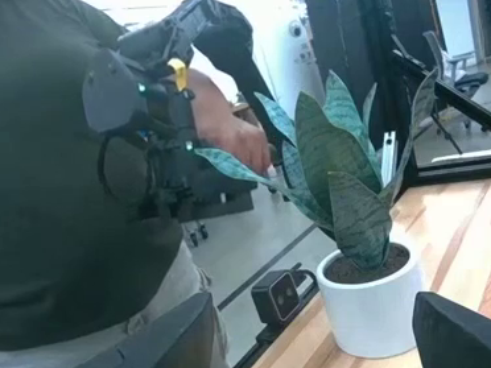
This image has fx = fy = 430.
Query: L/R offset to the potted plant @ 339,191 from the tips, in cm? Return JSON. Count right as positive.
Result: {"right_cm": 3.7}
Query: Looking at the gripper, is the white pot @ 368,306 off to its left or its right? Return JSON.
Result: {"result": "right"}
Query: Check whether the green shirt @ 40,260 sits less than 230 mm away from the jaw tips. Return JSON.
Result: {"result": false}
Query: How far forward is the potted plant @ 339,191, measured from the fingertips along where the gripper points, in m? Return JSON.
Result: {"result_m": 0.215}
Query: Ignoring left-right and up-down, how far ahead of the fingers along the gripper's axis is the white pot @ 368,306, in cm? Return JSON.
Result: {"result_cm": 22.0}
